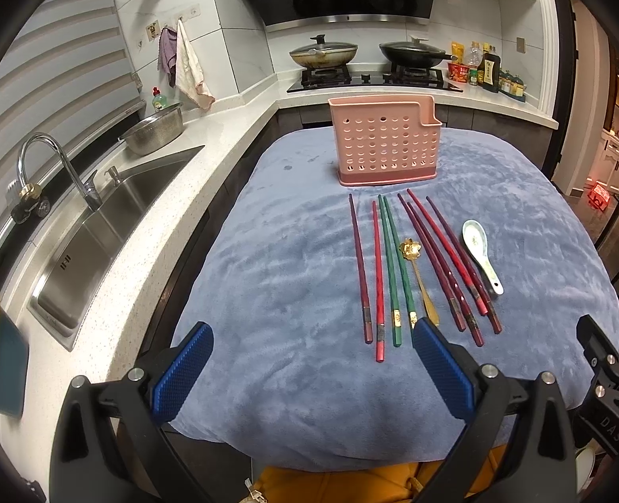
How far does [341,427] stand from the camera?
180mm

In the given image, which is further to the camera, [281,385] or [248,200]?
[248,200]

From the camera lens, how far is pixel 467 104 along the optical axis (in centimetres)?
67.7

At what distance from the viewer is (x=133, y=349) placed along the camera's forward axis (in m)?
0.238

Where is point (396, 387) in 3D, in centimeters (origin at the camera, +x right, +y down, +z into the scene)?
(8.2, 12.9, 19.6)

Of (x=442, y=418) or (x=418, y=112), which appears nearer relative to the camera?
(x=442, y=418)

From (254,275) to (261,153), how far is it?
0.502 metres

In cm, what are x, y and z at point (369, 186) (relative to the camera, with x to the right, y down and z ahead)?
(10.5, -11.3, 40.8)

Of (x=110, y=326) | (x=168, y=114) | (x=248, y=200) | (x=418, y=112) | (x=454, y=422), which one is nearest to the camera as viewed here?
(x=454, y=422)

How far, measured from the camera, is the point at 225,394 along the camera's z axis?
0.217 meters

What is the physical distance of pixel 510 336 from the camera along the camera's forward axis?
0.191m

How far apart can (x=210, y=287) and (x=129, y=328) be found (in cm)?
13.1

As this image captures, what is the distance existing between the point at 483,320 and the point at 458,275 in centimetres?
6.6

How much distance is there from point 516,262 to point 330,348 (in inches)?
10.93

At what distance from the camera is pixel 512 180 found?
0.353 metres

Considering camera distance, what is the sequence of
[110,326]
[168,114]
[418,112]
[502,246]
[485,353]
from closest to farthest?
[485,353], [110,326], [502,246], [418,112], [168,114]

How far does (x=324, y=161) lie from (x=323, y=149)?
62mm

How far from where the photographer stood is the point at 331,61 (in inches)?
32.57

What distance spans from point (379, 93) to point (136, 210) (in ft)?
3.163

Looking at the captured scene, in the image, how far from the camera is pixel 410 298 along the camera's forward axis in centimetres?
25.2

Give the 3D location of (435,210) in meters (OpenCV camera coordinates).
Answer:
(0.193, -0.062, 0.337)

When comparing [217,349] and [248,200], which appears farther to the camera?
[248,200]

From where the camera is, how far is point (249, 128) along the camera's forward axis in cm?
60.0
